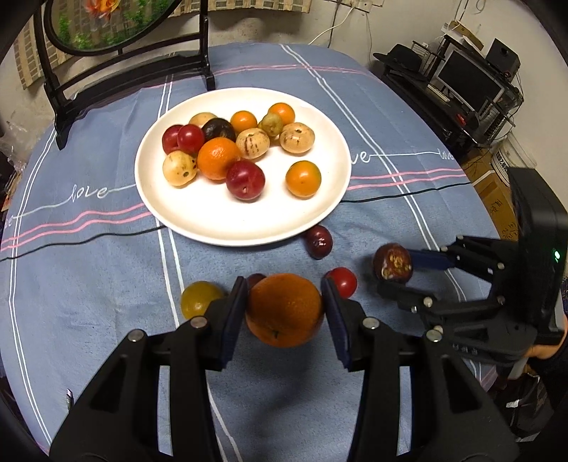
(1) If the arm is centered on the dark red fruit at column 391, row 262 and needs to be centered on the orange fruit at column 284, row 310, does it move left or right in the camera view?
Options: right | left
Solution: left
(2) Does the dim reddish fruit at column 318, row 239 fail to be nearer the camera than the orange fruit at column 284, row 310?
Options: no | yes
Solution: yes
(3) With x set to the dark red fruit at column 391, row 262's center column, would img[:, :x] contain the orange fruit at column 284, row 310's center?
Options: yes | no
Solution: yes
